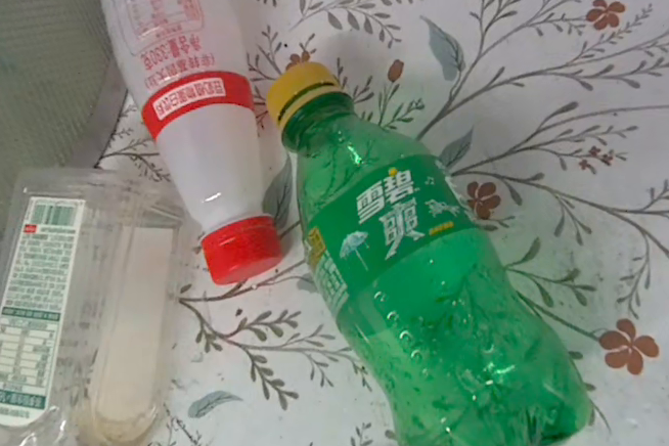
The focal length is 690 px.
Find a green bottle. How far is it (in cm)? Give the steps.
Location: (469, 364)
Endpoints: (336, 320), (475, 225)
Span in pixels = sqrt((475 - 336)^2 + (320 - 225)^2) = 168 px
Actual span ≈ 5.4 cm
Depth = focal length * actual span / span in pixels = 690 * 5.4 / 168 = 22.2 cm
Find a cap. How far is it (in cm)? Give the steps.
Location: (243, 249)
Endpoints: (206, 262), (279, 238)
Span in pixels = sqrt((279 - 206)^2 + (262 - 238)^2) = 77 px
Actual span ≈ 3.0 cm
Depth = focal length * actual span / span in pixels = 690 * 3.0 / 77 = 26.9 cm
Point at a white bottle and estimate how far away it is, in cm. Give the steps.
Location: (169, 2)
Endpoints: (118, 62), (238, 29)
Span in pixels = sqrt((238 - 118)^2 + (62 - 29)^2) = 124 px
Actual span ≈ 5.1 cm
Depth = focal length * actual span / span in pixels = 690 * 5.1 / 124 = 28.4 cm
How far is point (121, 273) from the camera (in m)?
0.258
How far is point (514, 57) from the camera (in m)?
0.293
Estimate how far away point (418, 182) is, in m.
0.233
